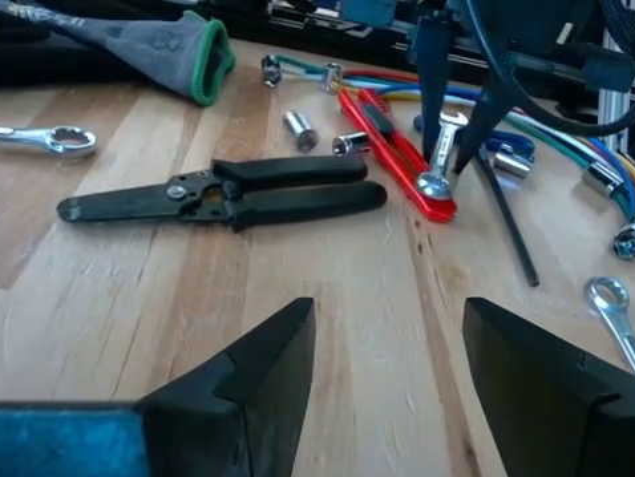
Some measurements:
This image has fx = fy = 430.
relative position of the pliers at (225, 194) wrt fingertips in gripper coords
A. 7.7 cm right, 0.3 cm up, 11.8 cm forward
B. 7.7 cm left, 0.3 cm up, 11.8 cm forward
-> B
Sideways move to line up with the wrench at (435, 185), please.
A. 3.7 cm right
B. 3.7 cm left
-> A
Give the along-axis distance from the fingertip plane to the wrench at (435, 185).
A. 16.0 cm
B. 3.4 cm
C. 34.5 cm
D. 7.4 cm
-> A
